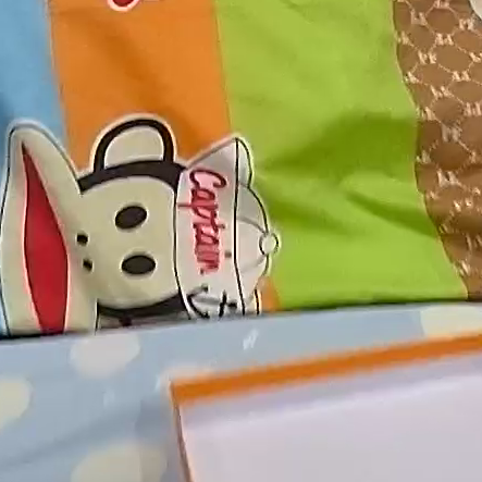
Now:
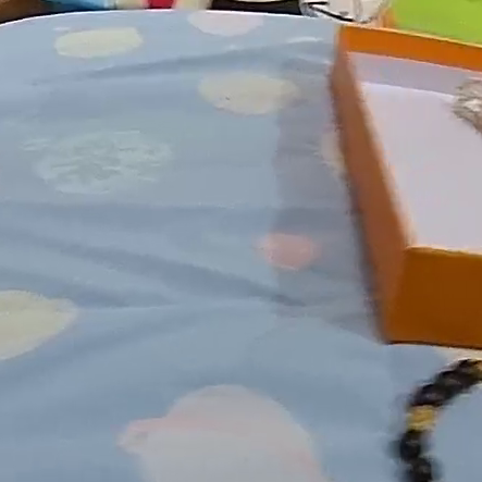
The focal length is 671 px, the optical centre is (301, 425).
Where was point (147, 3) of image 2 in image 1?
[38, 326]
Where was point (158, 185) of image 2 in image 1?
out of view
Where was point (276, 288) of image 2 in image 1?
out of view
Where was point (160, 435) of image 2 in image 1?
out of view
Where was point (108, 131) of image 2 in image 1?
out of view
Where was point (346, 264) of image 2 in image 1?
out of view
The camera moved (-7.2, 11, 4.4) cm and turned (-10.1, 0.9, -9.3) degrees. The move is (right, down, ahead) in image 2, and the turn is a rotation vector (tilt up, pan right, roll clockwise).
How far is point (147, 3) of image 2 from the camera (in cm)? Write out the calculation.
In image 1: (38, 326)
Lens distortion: too large to triangulate
Depth by eye ~ 39.7 cm
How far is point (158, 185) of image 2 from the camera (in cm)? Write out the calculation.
In image 1: out of view, so can't triangulate
Depth by eye ~ 22.7 cm
